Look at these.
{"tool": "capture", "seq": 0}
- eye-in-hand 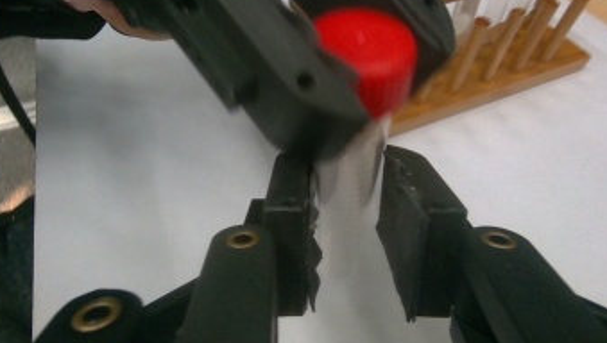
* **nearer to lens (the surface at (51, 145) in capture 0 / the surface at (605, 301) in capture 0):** The surface at (605, 301) in capture 0.
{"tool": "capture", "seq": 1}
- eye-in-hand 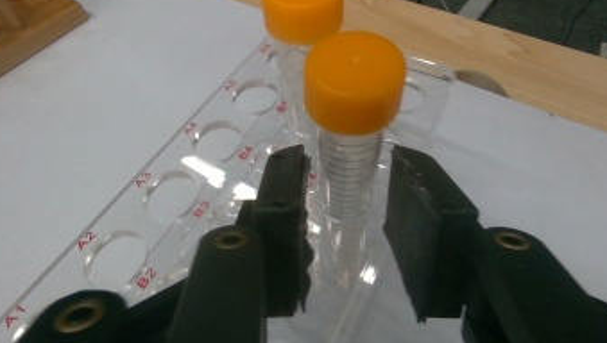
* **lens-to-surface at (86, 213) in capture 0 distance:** 241 mm.
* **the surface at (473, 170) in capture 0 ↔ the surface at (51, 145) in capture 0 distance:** 292 mm.
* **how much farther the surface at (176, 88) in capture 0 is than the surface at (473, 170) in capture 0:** 49 mm.
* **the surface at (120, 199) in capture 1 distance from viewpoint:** 206 mm.
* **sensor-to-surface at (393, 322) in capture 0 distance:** 201 mm.
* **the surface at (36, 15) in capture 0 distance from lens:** 209 mm.
